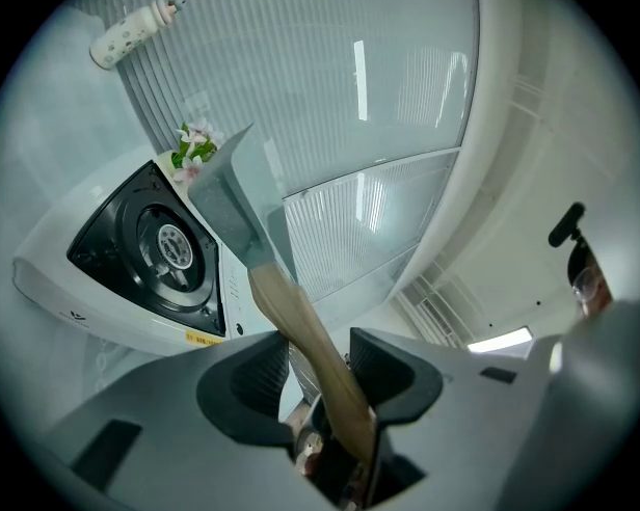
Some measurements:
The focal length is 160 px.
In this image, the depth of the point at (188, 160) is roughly 21.7 cm.
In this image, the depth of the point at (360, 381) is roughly 7.9 cm.
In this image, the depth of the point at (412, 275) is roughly 289.0 cm.
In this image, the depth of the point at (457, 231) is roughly 219.7 cm.
